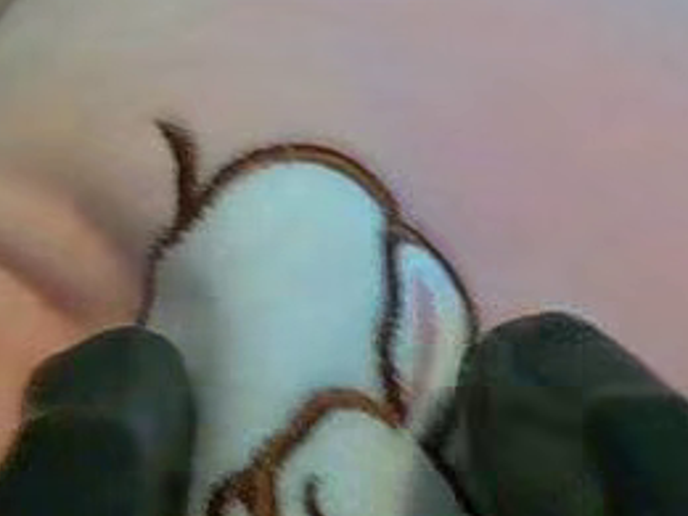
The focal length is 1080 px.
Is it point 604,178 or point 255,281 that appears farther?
point 604,178

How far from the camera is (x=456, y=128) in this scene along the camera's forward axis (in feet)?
0.478

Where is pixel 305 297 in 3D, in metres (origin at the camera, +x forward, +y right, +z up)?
(0.106, -0.004, -0.004)

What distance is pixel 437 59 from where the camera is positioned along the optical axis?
6.12 inches

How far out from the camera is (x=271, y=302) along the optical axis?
0.105m

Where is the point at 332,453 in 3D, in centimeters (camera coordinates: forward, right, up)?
(9.7, -0.1, -1.8)

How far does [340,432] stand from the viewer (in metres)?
0.099

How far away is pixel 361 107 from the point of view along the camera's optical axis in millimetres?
142

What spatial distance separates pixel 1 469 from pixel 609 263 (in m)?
0.089

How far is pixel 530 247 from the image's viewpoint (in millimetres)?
136

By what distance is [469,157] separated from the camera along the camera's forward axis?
14.2 centimetres

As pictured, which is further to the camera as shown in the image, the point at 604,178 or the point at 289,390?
the point at 604,178

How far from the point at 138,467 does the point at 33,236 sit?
6.2 centimetres

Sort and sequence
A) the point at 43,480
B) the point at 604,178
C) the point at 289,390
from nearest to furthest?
the point at 43,480 < the point at 289,390 < the point at 604,178

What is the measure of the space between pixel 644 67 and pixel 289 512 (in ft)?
0.370

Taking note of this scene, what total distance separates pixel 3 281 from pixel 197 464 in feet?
0.166

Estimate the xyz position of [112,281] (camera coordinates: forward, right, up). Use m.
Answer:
(0.123, -0.027, -0.003)

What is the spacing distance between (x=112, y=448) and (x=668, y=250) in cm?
9.3

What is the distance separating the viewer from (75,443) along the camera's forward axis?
7.6 centimetres

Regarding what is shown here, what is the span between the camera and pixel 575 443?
0.256 ft

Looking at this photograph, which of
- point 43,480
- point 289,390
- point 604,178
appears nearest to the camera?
point 43,480

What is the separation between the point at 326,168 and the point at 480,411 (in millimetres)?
44
